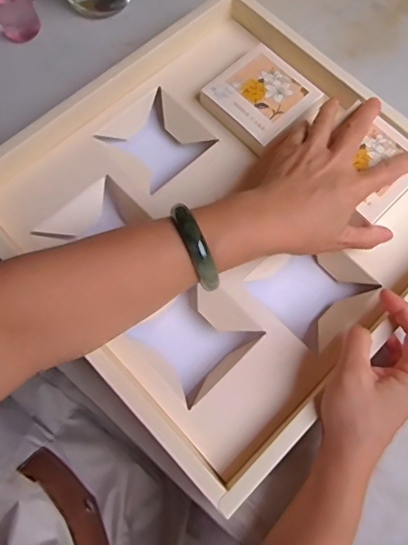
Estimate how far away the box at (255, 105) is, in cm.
47.1
